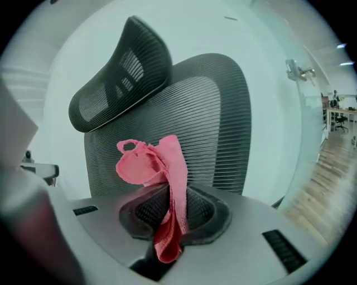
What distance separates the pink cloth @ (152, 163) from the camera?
0.106 metres
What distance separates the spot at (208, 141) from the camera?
0.115 metres
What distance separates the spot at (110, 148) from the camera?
0.188 metres
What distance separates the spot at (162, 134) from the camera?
0.140 metres
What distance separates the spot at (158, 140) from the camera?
0.142 metres
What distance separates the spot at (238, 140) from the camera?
0.100 metres
